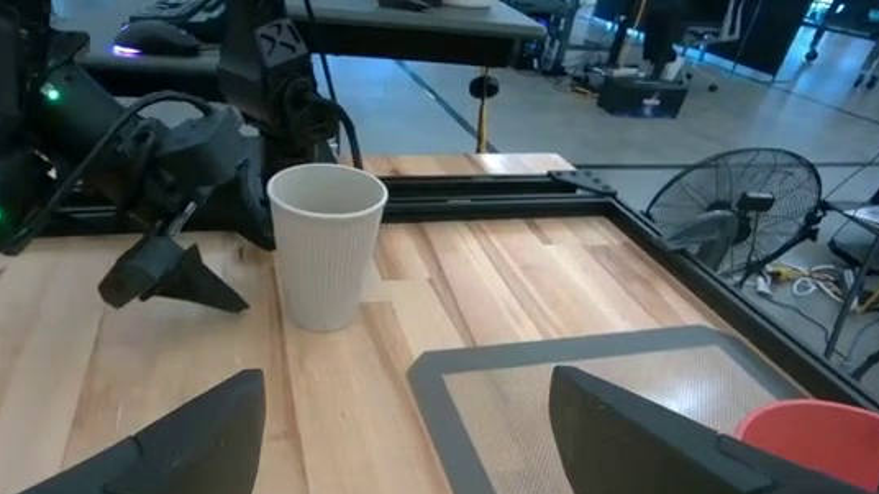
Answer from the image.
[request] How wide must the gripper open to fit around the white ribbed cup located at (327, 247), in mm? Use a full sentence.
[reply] The breadth of the white ribbed cup located at (327, 247) is about 73 mm.
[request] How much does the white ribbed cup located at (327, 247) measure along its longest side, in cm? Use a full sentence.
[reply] The longest measurement of the white ribbed cup located at (327, 247) is around 12.7 cm.
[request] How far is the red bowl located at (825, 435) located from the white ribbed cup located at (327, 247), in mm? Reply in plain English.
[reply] Straight-line distance, the red bowl located at (825, 435) to the white ribbed cup located at (327, 247): 308 mm.
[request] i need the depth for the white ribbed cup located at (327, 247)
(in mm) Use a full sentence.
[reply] From the viewpoint of this photo, the white ribbed cup located at (327, 247) is 360 mm away.
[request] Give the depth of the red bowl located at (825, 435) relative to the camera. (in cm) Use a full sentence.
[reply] Looking through the camera, the red bowl located at (825, 435) is about 29.0 cm away.
